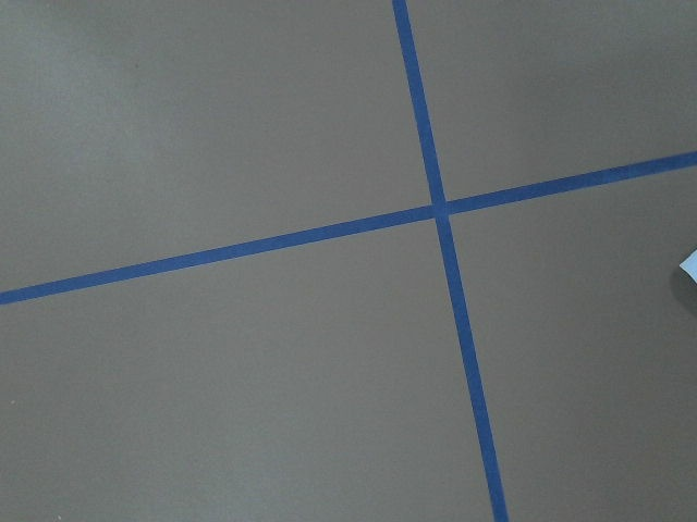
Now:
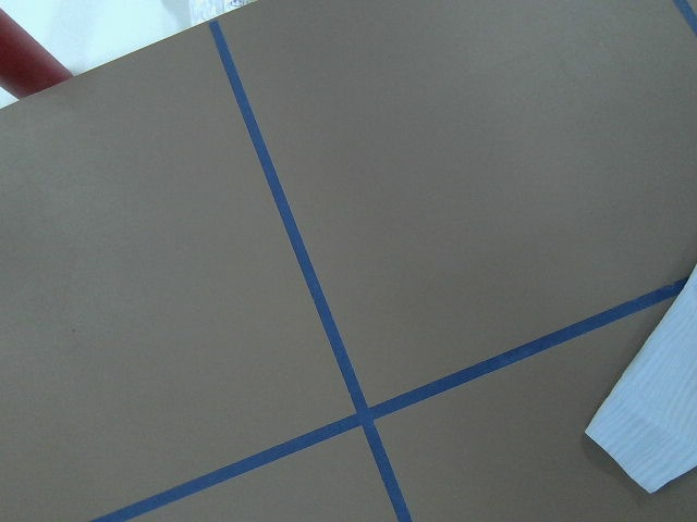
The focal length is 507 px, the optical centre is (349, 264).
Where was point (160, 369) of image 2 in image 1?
[227, 123]
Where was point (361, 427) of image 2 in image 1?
[433, 220]
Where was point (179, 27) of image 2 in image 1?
out of view
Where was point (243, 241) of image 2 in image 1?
out of view
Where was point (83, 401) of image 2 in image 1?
[142, 144]
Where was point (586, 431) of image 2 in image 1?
[682, 263]
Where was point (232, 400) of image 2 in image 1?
[300, 169]
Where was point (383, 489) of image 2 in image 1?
[445, 286]
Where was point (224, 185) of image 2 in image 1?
out of view
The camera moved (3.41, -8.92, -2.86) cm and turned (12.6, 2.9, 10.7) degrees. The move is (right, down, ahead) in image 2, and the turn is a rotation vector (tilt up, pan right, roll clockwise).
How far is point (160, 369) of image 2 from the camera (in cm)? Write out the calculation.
Same point in image 1: (227, 123)
Lens distortion: small
Corrected for the turn = (227, 123) rotated by (-12.6, -2.9, -10.7) degrees = (190, 263)
Parallax in y = 263 - 369 = -106 px
Pixels from centre = 263 - 264 = -1 px
Depth = (focal length * move down - pixels from centre * move ahead) / parallax = (507 * (-8.92) - (-1) * (-2.86)) / (-106) = (-4522.44 - 2.86) / (-106) = -4525.3 / (-106) = 42.7 cm
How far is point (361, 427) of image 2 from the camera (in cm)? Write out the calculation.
Same point in image 1: (433, 220)
Lens distortion: small
Corrected for the turn = (433, 220) rotated by (-12.6, -2.9, -10.7) degrees = (408, 319)
Parallax in y = 319 - 427 = -108 px
Pixels from centre = 319 - 264 = 55 px
Depth = (focal length * move down - pixels from centre * move ahead) / parallax = (507 * (-8.92) - 55 * (-2.86)) / (-108) = (-4522.44 - (-157.3)) / (-108) = -4365.14 / (-108) = 40.4 cm
